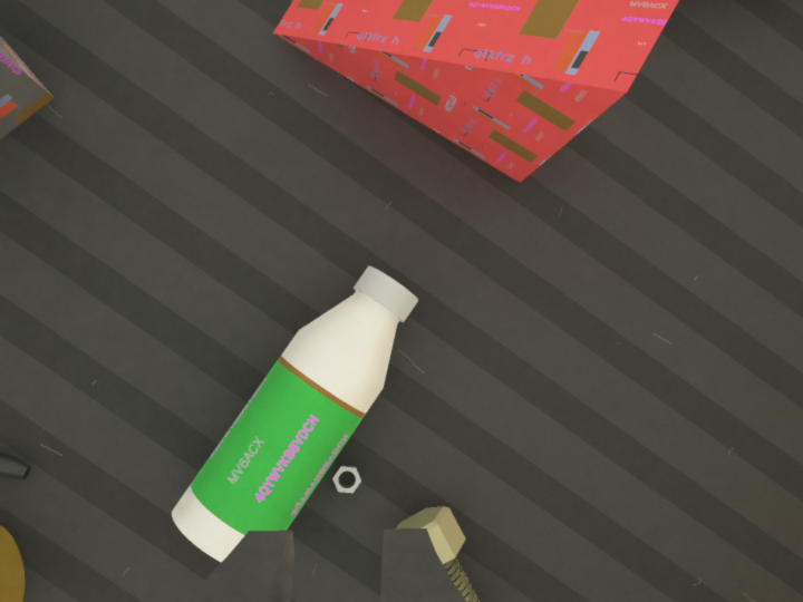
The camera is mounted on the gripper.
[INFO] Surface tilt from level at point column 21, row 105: 90 degrees
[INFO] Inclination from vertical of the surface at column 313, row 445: 62 degrees
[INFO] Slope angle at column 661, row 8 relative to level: 43 degrees
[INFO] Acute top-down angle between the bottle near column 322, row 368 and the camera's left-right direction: 55 degrees
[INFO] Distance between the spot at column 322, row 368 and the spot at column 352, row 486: 8 cm
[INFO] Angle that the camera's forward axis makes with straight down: 6 degrees
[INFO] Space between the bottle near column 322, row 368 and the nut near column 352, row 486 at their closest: 1 cm
